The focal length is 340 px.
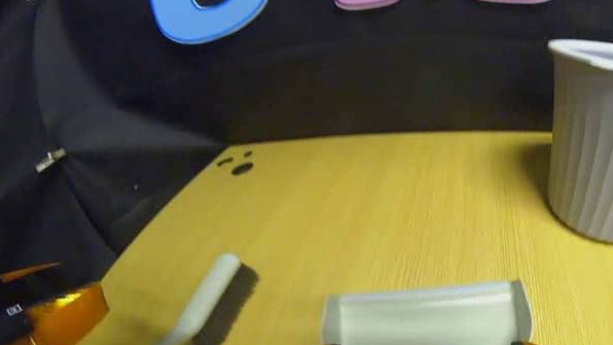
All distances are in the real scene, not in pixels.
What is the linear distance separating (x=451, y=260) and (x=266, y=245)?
246 millimetres

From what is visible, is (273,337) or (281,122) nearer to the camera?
(273,337)

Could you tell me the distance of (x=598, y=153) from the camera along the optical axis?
22.3 cm

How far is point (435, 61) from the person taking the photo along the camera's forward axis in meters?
0.474

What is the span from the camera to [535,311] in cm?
22.3

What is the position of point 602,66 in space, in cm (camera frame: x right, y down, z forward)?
(22.7, -11.4, 17.7)

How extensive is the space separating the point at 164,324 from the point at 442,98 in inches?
22.71

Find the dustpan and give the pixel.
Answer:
(427, 342)

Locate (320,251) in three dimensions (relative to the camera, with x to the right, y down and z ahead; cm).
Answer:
(1.5, 11.0, 39.9)

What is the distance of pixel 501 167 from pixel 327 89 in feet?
1.099

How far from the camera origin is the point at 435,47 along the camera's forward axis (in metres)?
0.459

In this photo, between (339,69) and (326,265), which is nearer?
(326,265)

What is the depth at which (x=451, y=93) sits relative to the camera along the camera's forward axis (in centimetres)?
50.1

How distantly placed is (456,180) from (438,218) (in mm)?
99

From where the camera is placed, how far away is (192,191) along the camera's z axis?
0.685m

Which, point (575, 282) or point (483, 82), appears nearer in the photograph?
point (575, 282)

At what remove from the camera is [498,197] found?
1.274ft

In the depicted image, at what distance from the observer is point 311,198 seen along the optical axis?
517mm
